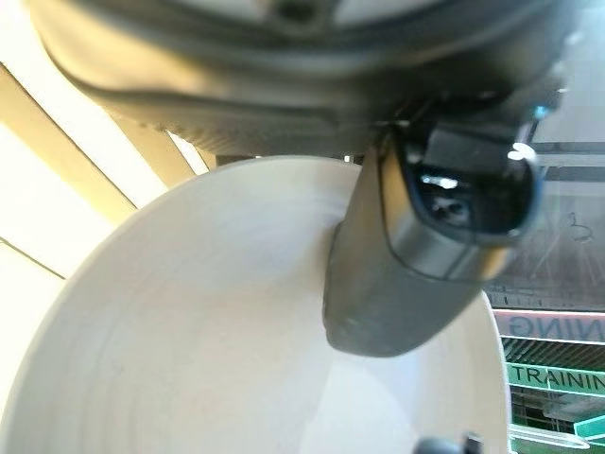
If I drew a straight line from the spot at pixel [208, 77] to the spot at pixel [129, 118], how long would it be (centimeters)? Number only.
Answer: 3.3
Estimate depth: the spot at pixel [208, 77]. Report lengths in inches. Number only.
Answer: 2.6
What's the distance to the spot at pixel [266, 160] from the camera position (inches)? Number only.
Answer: 2.4
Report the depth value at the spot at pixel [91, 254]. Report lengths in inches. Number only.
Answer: 2.0
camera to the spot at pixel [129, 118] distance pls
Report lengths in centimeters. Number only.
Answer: 8.3
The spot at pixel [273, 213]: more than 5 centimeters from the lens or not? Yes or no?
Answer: yes
